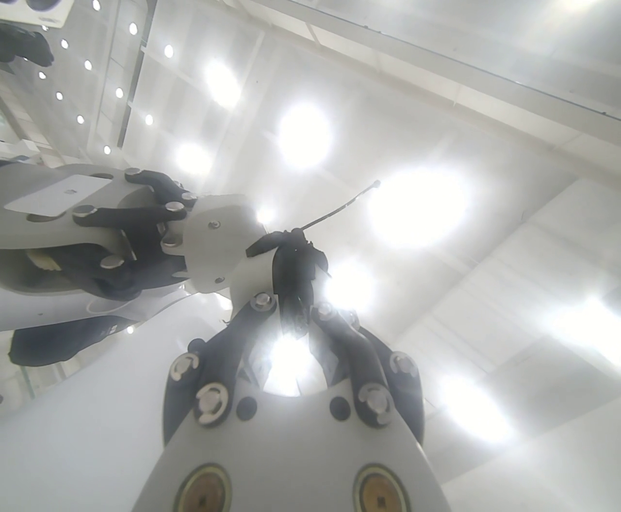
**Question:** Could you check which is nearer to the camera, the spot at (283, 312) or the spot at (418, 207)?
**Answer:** The spot at (283, 312)

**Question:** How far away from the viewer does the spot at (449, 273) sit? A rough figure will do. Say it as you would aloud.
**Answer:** Sixteen feet

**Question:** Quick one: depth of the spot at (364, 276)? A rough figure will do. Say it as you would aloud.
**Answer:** Eighteen feet

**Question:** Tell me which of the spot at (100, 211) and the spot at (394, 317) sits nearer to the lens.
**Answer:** The spot at (100, 211)

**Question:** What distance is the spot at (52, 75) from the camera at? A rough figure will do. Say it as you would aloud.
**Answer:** Eighteen feet

